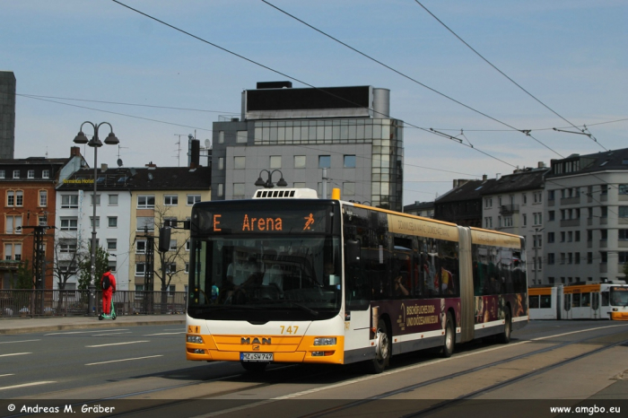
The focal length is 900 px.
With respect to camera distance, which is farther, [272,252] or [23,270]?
[23,270]

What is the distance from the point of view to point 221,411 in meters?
10.5

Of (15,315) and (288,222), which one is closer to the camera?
(288,222)

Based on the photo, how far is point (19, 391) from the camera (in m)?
12.5

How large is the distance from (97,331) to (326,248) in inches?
644

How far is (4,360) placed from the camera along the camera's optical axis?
1755 centimetres

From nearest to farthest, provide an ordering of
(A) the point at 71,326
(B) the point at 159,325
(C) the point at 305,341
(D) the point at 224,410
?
(D) the point at 224,410 → (C) the point at 305,341 → (A) the point at 71,326 → (B) the point at 159,325

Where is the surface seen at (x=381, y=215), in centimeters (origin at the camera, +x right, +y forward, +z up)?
(120, 1597, -12)

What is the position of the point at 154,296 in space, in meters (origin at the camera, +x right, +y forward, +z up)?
(-7.50, 42.38, -4.12)

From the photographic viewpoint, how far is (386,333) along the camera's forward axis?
52.2ft

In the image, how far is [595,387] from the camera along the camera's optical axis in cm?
1391

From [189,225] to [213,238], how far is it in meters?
0.56

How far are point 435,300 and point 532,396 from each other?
6152mm

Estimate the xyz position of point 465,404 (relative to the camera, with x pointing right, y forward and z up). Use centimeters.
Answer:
(196, 1170, -254)

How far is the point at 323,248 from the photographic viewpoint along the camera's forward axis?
13719mm

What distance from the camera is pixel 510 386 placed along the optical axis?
1399cm

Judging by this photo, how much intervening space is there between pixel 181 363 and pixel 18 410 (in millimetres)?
6969

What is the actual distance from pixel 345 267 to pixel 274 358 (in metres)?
1.75

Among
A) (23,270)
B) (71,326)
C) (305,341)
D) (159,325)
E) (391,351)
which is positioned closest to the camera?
(305,341)

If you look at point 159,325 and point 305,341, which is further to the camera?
point 159,325

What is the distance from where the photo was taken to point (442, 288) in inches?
761

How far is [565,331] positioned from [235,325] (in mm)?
25276

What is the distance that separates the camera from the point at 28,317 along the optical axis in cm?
3388
